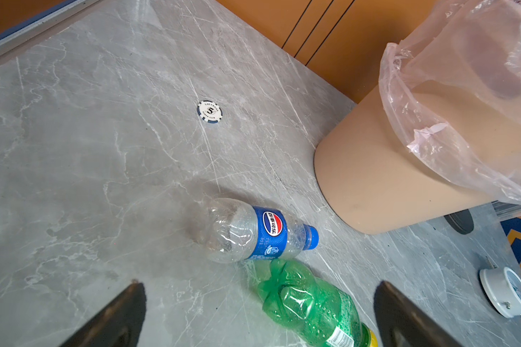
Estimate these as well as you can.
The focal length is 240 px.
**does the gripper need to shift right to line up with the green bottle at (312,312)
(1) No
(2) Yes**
2

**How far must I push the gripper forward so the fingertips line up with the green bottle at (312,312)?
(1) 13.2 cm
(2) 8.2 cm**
2

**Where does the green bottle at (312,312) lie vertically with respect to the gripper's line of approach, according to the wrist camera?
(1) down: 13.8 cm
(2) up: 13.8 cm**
1

